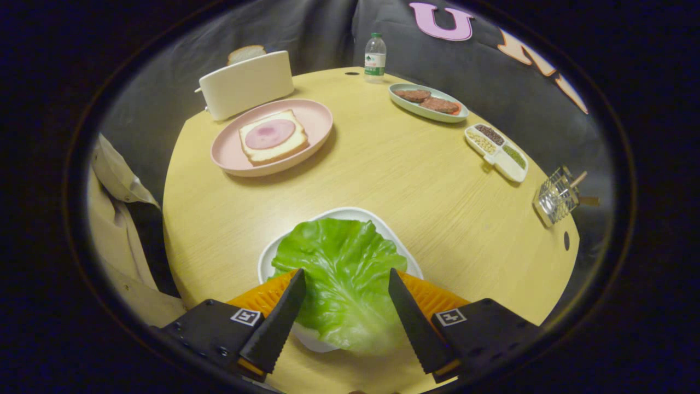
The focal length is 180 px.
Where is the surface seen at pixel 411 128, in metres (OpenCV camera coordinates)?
(0.110, -0.169, 0.307)

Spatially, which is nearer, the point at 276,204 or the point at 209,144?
the point at 276,204

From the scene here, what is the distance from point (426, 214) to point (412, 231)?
0.112 ft

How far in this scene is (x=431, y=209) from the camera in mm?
219

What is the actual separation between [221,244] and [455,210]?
31.5cm

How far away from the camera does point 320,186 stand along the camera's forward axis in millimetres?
232

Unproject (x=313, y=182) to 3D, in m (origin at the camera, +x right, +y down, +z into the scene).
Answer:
(-0.055, -0.033, 0.235)

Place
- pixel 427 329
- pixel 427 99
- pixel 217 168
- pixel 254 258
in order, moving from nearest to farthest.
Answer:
pixel 427 329
pixel 254 258
pixel 217 168
pixel 427 99

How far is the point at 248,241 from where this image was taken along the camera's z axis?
0.18m

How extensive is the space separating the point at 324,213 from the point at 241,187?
13.7 cm

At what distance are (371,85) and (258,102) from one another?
33.4 cm

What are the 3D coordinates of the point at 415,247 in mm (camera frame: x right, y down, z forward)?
(71, 57, 194)

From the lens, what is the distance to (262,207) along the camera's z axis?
21.1 centimetres

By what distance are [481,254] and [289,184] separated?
0.919 feet

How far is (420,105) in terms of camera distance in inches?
12.93

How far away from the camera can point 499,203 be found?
0.714 ft

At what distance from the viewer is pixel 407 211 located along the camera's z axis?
217mm

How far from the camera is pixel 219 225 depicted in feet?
0.63

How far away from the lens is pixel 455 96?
17.05 inches

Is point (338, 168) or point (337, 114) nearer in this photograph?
point (338, 168)

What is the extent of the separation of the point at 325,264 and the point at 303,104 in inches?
12.52

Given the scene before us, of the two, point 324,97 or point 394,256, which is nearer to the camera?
point 394,256

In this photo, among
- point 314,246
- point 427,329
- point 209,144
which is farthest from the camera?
point 209,144
